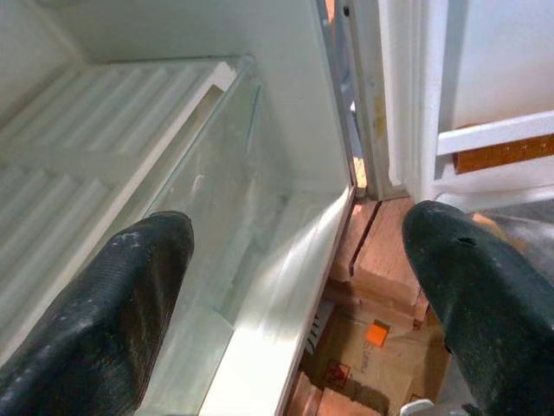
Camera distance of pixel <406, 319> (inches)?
23.0 in
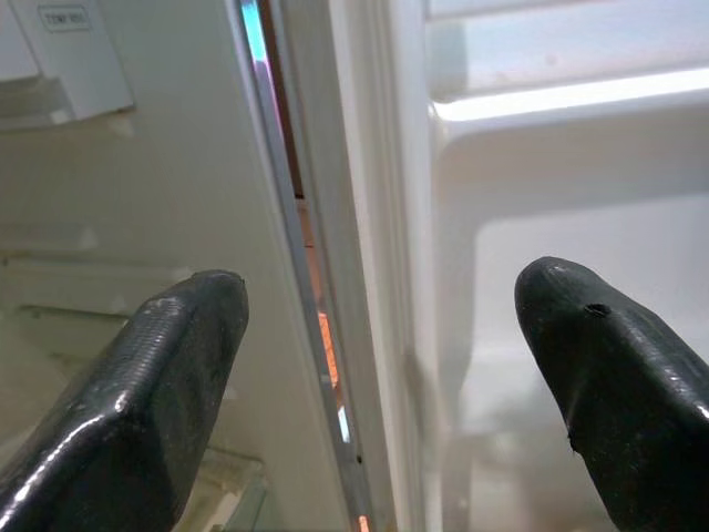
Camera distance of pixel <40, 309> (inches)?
17.5 in
